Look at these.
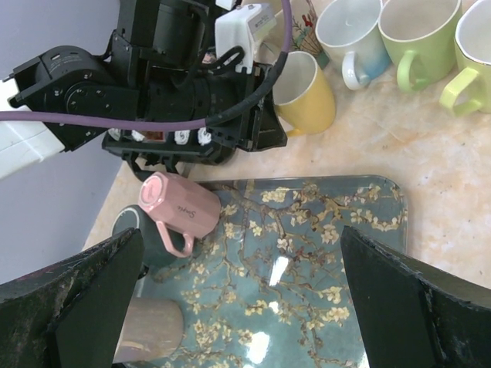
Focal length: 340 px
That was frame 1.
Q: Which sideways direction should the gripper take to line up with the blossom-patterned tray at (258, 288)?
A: right
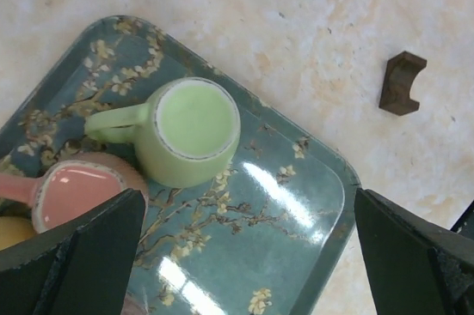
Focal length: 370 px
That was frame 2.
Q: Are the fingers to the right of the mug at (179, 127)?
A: Yep
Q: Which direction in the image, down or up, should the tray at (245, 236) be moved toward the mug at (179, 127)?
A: up
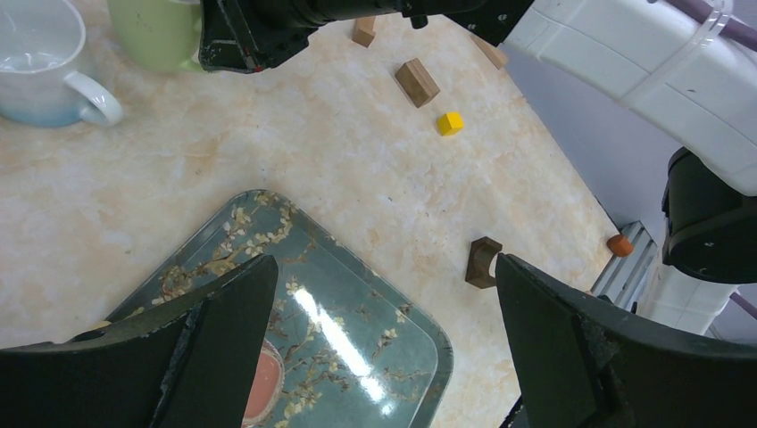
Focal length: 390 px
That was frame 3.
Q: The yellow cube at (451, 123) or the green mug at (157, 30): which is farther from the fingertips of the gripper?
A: yellow cube
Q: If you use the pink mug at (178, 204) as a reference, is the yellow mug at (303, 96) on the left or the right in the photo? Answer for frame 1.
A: right
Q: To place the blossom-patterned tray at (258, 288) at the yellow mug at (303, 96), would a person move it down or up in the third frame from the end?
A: up
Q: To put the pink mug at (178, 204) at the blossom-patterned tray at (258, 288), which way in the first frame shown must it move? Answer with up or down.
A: down
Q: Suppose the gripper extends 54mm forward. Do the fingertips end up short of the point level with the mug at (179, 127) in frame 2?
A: Yep
